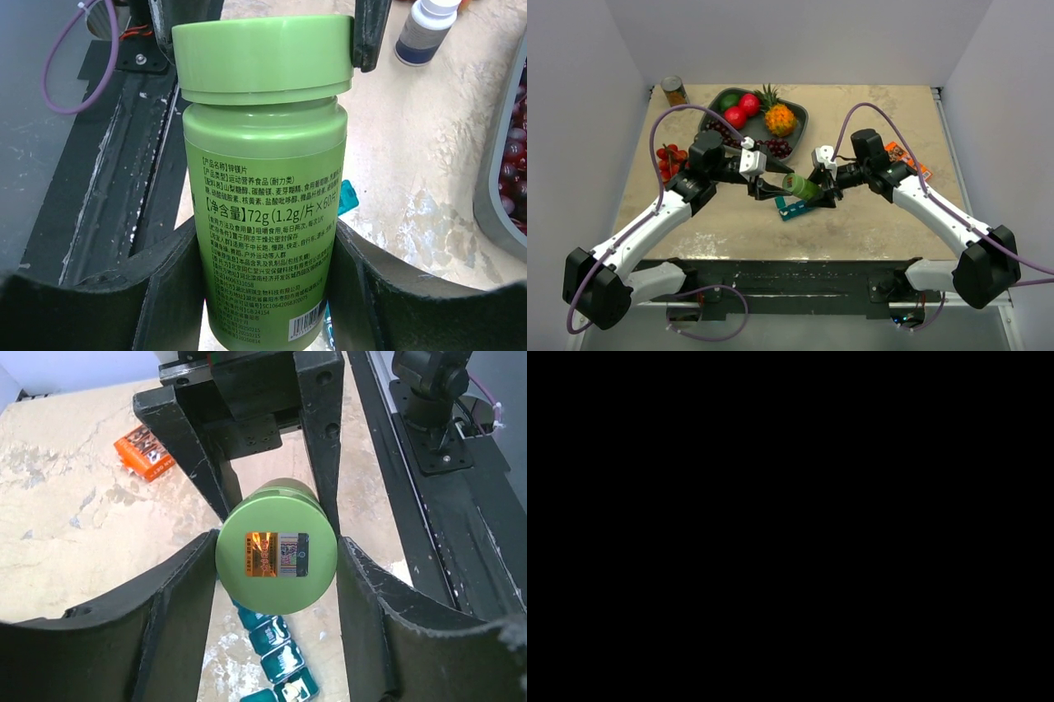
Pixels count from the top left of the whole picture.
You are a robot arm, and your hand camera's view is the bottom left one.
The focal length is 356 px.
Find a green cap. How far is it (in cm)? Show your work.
Pixel: (277, 516)
Edges: (221, 580), (328, 522)
Apparent span = sqrt((328 - 221)**2 + (580 - 522)**2) = 122 px
Actual span ~ 4.8 cm
Depth = focal length * actual span / apparent span = 356 * 4.8 / 122 = 14.0 cm
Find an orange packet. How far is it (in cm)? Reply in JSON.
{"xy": [145, 453], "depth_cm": 54.7}
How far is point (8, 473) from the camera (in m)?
0.600
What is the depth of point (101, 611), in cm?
7.3
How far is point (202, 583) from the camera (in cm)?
11.8
